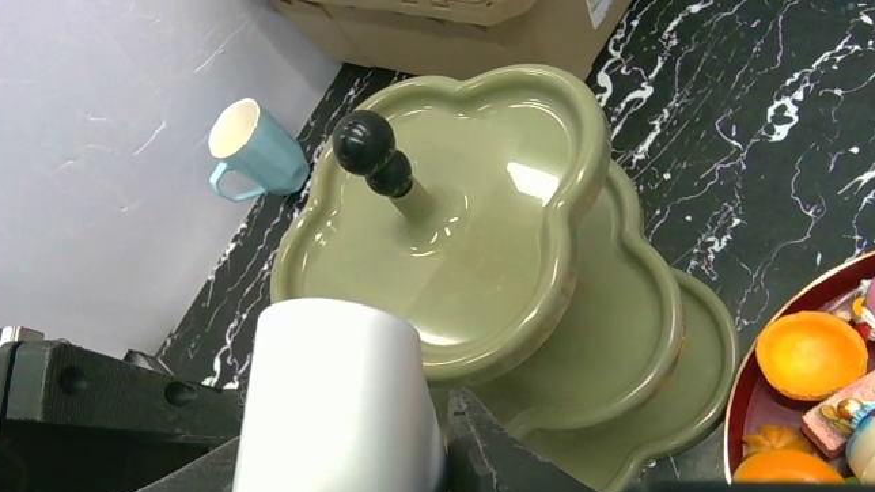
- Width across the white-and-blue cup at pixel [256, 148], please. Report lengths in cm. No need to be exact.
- Best guess: 11 cm.
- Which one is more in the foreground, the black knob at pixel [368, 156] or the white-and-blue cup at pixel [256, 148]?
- The black knob, it seems.
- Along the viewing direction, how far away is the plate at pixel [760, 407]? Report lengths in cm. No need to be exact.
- I'd say 42 cm.
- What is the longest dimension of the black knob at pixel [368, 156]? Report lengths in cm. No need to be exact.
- Best guess, 4 cm.
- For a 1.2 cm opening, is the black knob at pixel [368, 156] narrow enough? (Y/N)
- N
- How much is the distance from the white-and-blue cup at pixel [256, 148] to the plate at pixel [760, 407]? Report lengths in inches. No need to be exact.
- The distance is about 23 in.
